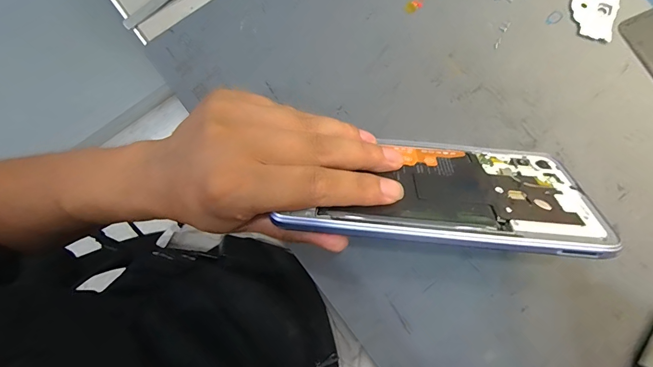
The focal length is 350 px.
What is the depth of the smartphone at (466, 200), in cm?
18.6
